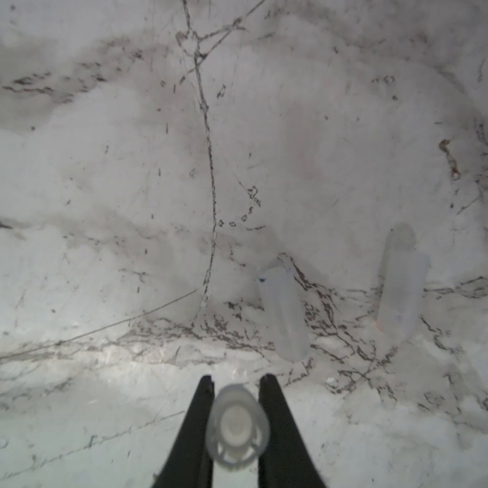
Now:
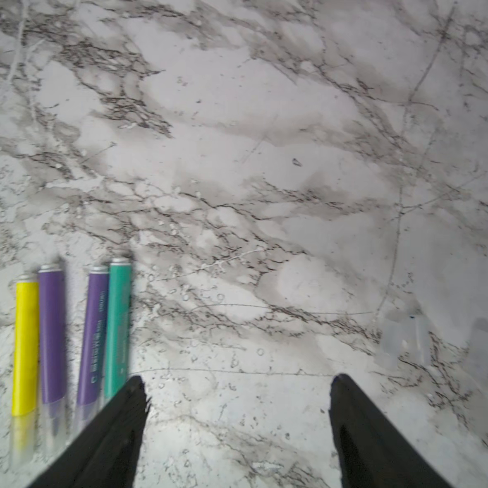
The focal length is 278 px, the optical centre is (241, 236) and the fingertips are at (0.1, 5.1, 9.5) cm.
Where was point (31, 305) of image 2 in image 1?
out of view
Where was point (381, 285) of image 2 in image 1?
[199, 234]
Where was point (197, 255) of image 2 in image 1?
out of view
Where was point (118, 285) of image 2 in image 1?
out of view
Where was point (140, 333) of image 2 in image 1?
out of view
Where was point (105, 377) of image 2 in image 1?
out of view
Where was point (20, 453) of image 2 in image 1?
out of view
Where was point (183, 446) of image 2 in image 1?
out of view
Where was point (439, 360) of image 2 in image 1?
[336, 323]
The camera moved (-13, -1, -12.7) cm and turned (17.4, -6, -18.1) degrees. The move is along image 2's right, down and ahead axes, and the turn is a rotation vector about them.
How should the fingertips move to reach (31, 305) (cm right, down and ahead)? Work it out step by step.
In image 1: out of view, so can't triangulate
Depth by eye ≈ 21.8 cm
Right of the camera ≈ -16.5 cm
Down from the camera ≈ 5.0 cm
Offset = (right, down, depth) - fingertips = (-16.5, 5.0, 21.8) - (0.1, 5.1, 9.5) = (-16.6, -0.1, 12.3) cm
Is that point where the fingertips would close? no
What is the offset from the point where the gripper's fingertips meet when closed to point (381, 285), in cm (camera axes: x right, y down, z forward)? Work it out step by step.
In image 1: (199, 234)
Lens distortion: small
Corrected for the turn = (199, 234) rotated by (-17.4, 6, 18.1) degrees = (216, 310)
Disparity in x = 216 - 381 = -165 px
Pixels from centre = 216 - 241 = -25 px
Depth = (focal length × move right - pixels from centre × move ahead) / disparity = (278 × (-13) - (-25) × (-12.7)) / (-165) = (-3614 - 317.5) / (-165) = -3931.5 / (-165) = 23.8 cm
Right of the camera ≈ 12.0 cm
Down from the camera ≈ 4.0 cm
Offset = (right, down, depth) - fingertips = (12.0, 4.0, 23.8) - (0.1, 5.1, 9.5) = (11.9, -1.1, 14.3) cm
Is that point where the fingertips would close? no
